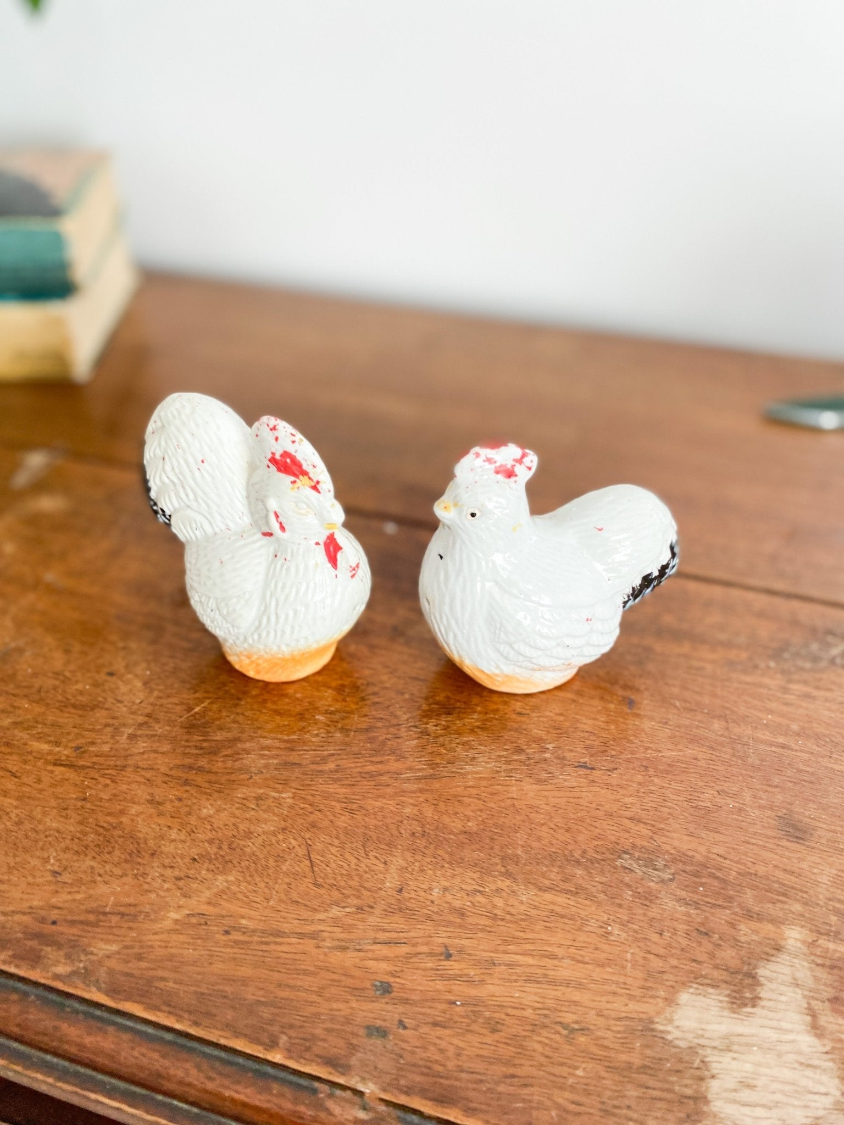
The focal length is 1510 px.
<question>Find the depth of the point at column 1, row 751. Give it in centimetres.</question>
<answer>38.4cm</answer>
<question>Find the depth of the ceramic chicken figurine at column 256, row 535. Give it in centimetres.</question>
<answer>37.7cm</answer>
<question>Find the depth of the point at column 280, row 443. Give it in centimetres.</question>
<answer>36.1cm</answer>
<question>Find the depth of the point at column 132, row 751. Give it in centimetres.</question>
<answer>38.3cm</answer>
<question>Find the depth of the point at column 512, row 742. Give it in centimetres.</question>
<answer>38.6cm</answer>
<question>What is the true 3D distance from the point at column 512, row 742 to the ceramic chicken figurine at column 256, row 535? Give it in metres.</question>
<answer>0.084m</answer>
